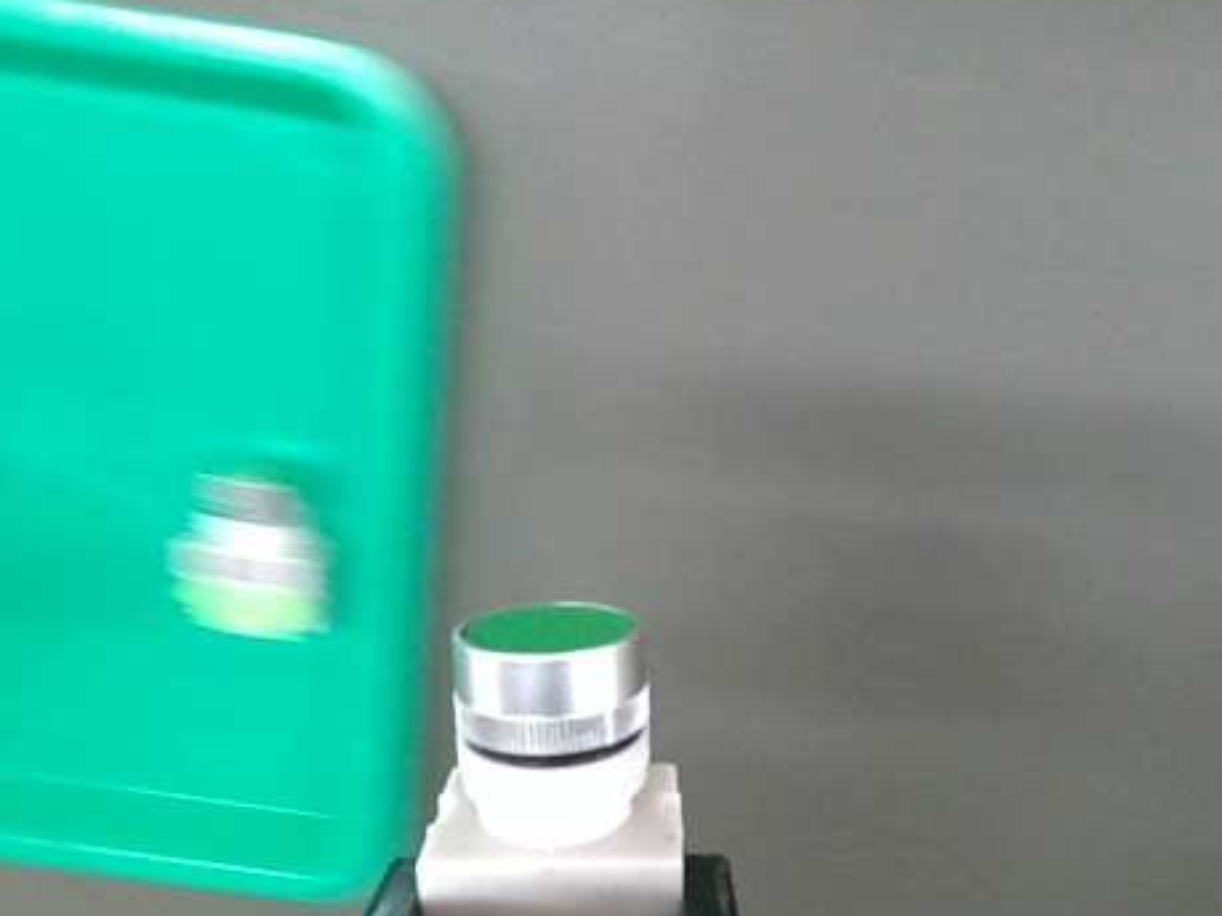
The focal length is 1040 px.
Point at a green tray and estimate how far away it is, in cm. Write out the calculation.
Position in the image: (113, 264)
Endpoints: (64, 867), (114, 8)
Size in the image = sqrt((114 - 64)^2 + (867 - 8)^2) = 860 px
Actual size ≈ 33.4 cm
Depth = focal length * actual size / size in the image = 1040 * 33.4 / 860 = 40.4 cm
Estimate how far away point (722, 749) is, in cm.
43.6
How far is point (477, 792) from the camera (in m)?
0.154
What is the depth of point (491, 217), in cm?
35.8
